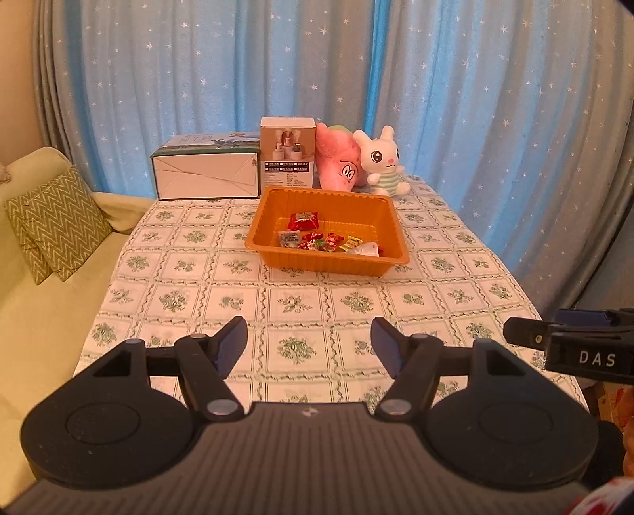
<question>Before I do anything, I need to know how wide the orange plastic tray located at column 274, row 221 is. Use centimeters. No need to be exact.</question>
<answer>Probably around 27cm.</answer>
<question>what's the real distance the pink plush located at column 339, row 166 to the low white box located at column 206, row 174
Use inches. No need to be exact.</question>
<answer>Estimated: 13in.</answer>
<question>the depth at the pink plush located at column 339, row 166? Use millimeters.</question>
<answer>The camera is 726mm from the pink plush located at column 339, row 166.</answer>
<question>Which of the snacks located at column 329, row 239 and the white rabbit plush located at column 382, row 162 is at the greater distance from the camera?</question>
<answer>That would be the white rabbit plush.</answer>
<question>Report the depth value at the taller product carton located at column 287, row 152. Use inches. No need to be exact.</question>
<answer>Roughly 27in.</answer>
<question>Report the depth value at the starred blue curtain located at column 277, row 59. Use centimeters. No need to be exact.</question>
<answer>It's about 80cm away.</answer>
